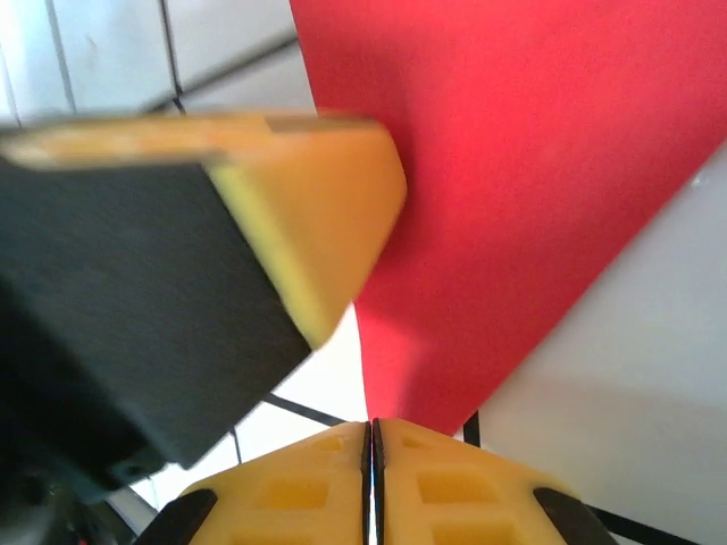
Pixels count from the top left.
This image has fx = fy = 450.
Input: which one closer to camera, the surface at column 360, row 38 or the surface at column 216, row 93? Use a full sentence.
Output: Of the surface at column 360, row 38 and the surface at column 216, row 93, nearest the camera position is the surface at column 360, row 38.
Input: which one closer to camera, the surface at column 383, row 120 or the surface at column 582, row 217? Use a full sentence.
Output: Of the surface at column 383, row 120 and the surface at column 582, row 217, nearest the camera position is the surface at column 582, row 217.
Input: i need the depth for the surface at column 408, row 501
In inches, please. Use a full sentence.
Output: The depth of the surface at column 408, row 501 is 2.4 in.
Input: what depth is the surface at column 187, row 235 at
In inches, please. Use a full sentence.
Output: By my estimate, the surface at column 187, row 235 is 2.4 in from the camera.
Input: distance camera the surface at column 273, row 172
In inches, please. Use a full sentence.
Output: The surface at column 273, row 172 appears at a camera distance of 2.5 in.
